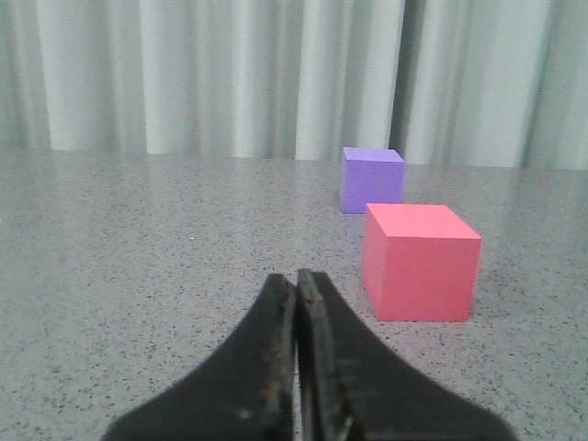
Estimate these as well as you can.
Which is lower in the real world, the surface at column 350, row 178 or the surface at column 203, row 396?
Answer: the surface at column 350, row 178
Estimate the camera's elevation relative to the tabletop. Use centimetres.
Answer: 16.9 centimeters
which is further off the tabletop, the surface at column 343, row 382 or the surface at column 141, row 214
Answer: the surface at column 343, row 382
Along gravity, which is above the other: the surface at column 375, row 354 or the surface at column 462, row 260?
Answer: the surface at column 375, row 354
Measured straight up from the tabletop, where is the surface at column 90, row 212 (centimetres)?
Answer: 0.0 centimeters
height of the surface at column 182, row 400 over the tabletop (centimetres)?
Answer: 12.3 centimeters
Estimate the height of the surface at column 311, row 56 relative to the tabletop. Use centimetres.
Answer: 15.5 centimeters
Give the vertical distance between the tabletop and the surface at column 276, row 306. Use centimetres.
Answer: 11.5 centimeters
